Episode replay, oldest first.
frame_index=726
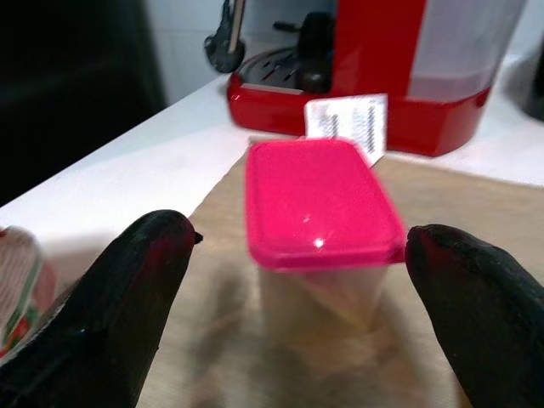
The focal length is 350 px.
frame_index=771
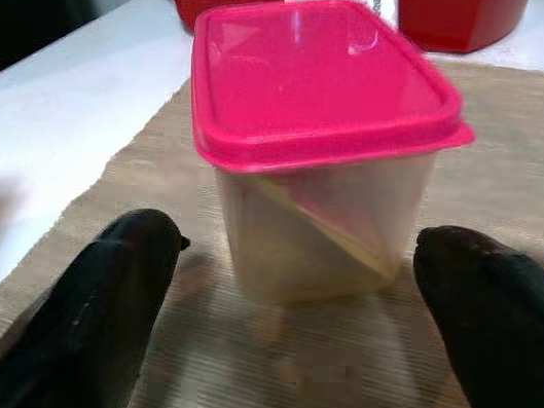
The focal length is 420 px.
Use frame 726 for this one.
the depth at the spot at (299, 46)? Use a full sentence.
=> From where the picture was taken, the spot at (299, 46) is about 43.3 cm away.
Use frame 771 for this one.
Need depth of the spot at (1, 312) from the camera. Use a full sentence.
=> Relative to the camera, the spot at (1, 312) sits at a depth of 12.2 cm.
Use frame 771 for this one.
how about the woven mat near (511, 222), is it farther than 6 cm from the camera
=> Yes
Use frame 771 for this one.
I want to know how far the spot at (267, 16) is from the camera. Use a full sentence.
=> The camera sees the spot at (267, 16) at a depth of 13.6 cm.
